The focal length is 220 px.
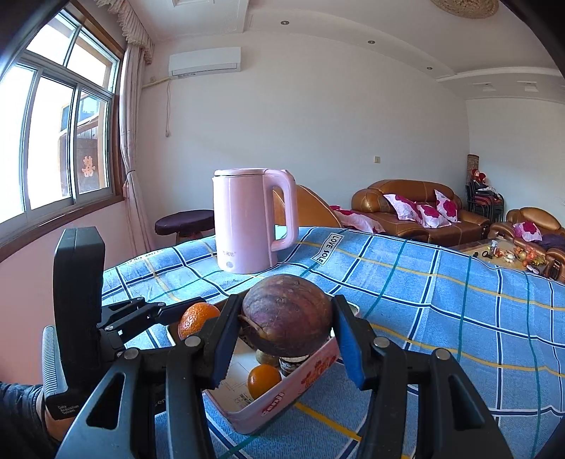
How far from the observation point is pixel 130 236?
173.8cm

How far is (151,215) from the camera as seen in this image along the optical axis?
2.089 m

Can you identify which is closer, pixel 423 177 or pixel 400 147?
pixel 400 147

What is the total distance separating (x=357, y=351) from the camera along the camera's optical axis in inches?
2.75

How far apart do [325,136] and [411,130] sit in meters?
1.449

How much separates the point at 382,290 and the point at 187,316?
316mm

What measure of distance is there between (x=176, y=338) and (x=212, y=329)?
18.5cm

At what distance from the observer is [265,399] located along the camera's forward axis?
144mm

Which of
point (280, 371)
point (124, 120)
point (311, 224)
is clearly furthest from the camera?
point (124, 120)

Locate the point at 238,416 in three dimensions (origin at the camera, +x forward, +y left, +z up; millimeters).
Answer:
(126, 36, -134)

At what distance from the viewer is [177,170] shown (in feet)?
6.680

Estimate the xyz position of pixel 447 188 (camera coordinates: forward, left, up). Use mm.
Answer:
(2600, -2523, 847)

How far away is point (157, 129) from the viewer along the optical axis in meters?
1.829

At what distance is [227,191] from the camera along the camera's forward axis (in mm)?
412

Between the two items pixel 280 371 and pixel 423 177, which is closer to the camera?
pixel 280 371

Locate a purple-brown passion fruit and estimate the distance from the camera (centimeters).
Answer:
(288, 314), 9.5 centimeters

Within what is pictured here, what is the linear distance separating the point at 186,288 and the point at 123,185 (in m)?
1.944

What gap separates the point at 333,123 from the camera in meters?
2.258
